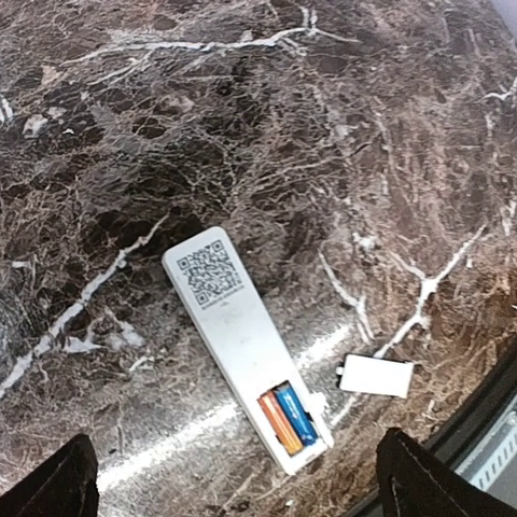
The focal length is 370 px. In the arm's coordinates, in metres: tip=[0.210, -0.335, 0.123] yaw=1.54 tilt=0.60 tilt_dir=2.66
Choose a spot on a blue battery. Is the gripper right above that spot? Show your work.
Blue battery: pixel (290, 404)
Going straight down, the gripper lands at: (180, 378)
Error right in the picture ≈ 0.057 m
Error up in the picture ≈ -0.015 m
Picture right, in the arm's axes = (cos(yaw), sin(yaw)) = (cos(1.54), sin(1.54)) = (0.031, 1.000)
Picture up, in the arm's axes = (-sin(yaw), cos(yaw)) = (-1.000, 0.031)
Move = error right × picture right + error up × picture up = 0.057 × (0.031, 1.000) + (-0.015) × (-1.000, 0.031) = (0.017, 0.057) m
Target = tip + move = (0.210, -0.335) + (0.017, 0.057) = (0.227, -0.278) m
Length of the move = √(0.017² + 0.057²) = 0.059 m
Lined up (within 0.02 m)? 0.059 ≥ 0.02, so no
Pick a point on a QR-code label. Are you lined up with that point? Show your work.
QR-code label: pixel (213, 280)
Going straight down, the gripper lands at: (180, 378)
Error right in the picture ≈ 0.014 m
Error up in the picture ≈ 0.054 m
Picture right, in the arm's axes = (cos(yaw), sin(yaw)) = (cos(1.54), sin(1.54)) = (0.031, 1.000)
Picture up, in the arm's axes = (-sin(yaw), cos(yaw)) = (-1.000, 0.031)
Move = error right × picture right + error up × picture up = 0.014 × (0.031, 1.000) + 0.054 × (-1.000, 0.031) = (-0.054, 0.016) m
Target = tip + move = (0.210, -0.335) + (-0.054, 0.016) = (0.156, -0.319) m
Length of the move = √((-0.054)² + 0.016²) = 0.056 m
Lined up (within 0.02 m)? 0.056 ≥ 0.02, so no
